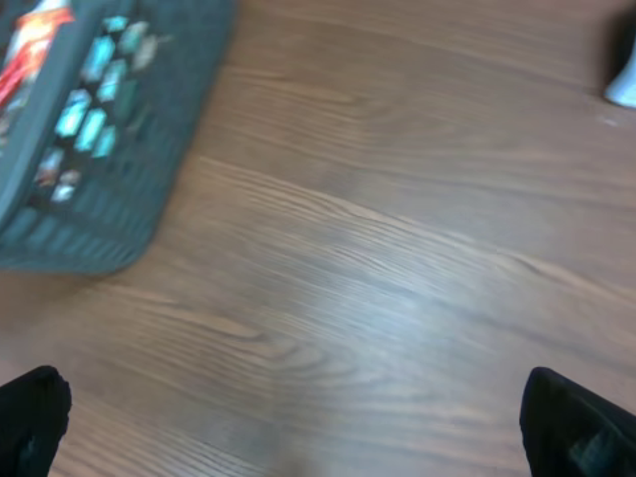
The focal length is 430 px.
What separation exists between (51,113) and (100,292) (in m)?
0.277

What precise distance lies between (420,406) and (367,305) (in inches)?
4.33

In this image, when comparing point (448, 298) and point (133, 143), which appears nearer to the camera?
point (133, 143)

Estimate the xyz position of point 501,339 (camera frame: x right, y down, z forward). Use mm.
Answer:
(184, 102, 445)

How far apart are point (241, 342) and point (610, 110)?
476 millimetres

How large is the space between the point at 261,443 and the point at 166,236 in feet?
0.770

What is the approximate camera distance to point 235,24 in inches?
20.24

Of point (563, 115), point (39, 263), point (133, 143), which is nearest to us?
point (39, 263)

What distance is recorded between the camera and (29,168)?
0.702 feet

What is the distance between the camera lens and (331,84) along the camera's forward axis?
500 millimetres

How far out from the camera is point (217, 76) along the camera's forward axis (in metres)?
0.499

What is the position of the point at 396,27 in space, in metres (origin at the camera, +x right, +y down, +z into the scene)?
(0.093, -0.251, 0.517)

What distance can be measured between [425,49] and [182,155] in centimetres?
30.8

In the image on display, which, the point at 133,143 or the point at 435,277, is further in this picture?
the point at 435,277

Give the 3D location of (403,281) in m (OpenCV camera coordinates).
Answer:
(0.088, 0.045, 0.455)

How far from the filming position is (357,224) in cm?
46.6

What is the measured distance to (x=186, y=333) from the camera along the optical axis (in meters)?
0.438

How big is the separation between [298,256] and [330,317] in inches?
2.82

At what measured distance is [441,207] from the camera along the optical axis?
472 millimetres

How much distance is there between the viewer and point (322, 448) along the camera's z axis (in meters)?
0.420

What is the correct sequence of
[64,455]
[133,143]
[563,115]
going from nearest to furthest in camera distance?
[133,143]
[64,455]
[563,115]

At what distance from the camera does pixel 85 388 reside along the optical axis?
1.391 ft

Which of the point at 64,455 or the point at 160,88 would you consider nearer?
the point at 160,88
